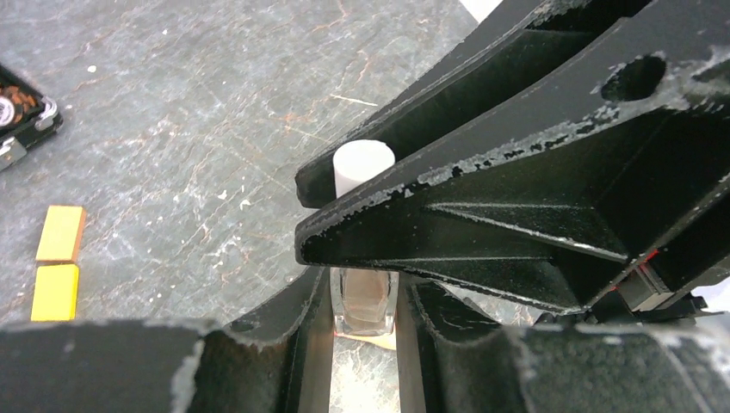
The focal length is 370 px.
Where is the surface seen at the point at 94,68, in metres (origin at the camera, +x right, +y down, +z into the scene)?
(-0.307, -0.154, 0.408)

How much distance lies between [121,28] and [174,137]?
160mm

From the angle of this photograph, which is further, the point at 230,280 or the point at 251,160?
the point at 251,160

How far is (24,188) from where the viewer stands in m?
0.339

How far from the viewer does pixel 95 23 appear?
0.430 metres

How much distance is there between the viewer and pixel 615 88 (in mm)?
64

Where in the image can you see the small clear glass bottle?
(365, 308)

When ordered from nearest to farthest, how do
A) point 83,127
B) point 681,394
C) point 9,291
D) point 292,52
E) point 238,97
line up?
point 681,394
point 9,291
point 83,127
point 238,97
point 292,52

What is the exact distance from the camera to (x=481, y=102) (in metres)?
0.101

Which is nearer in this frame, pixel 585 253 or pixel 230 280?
pixel 585 253

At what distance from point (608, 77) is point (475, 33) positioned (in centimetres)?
4.3

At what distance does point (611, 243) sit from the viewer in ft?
0.284

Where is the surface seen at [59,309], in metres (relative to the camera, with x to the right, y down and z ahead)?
(-0.257, 0.084, 0.304)

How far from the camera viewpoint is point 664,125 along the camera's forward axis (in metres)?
0.069

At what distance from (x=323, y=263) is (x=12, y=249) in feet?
1.220

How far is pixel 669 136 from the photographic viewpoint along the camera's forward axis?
0.071 meters

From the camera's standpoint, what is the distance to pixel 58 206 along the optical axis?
0.343m

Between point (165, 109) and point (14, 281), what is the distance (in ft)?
0.707
